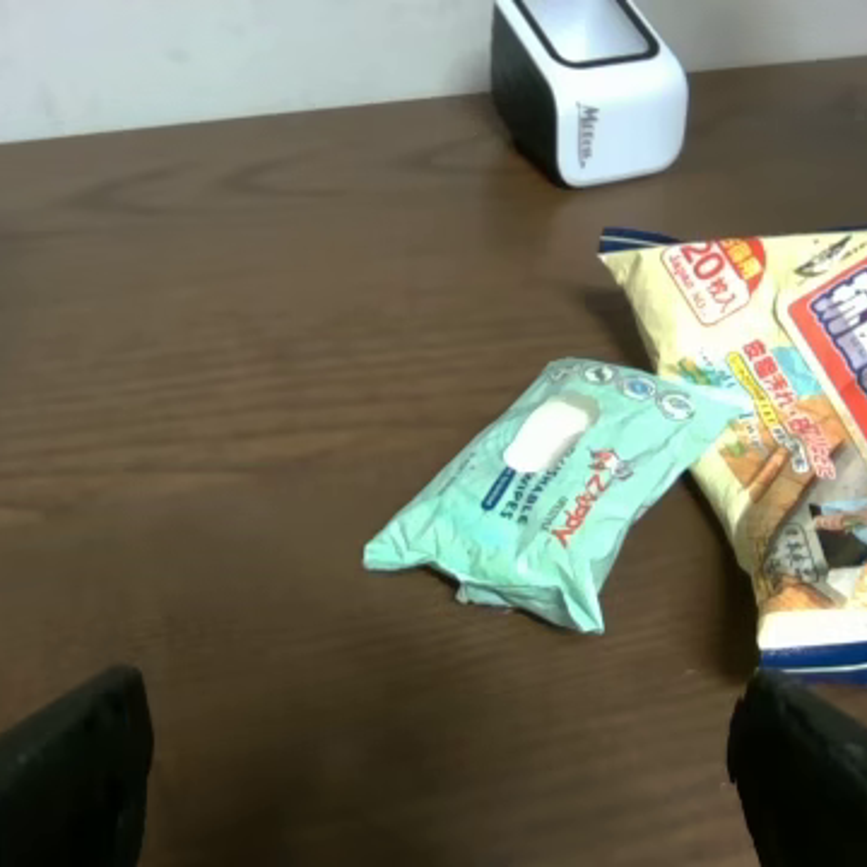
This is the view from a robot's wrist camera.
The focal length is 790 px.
gripper approach distance the teal packet at (518, 518) = 13.6 centimeters
side offset from the gripper to the teal packet at (518, 518) = 2.6 centimeters right
